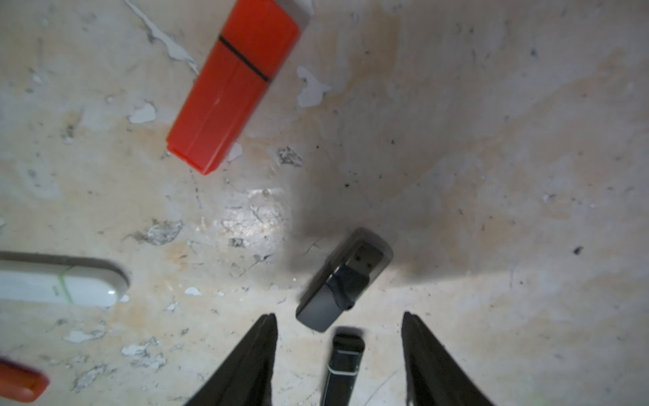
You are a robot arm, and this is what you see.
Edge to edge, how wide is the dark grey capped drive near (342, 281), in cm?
I'd estimate 2.1 cm.
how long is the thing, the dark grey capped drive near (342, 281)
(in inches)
2.2 in or so.
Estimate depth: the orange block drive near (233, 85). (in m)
0.069 m or so.
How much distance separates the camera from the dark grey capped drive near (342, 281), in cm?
Roughly 10.1 cm from the viewpoint.
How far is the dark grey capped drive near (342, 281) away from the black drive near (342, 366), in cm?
Straight line: 5.3 cm.
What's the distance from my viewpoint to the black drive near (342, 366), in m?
Roughly 0.121 m from the viewpoint.
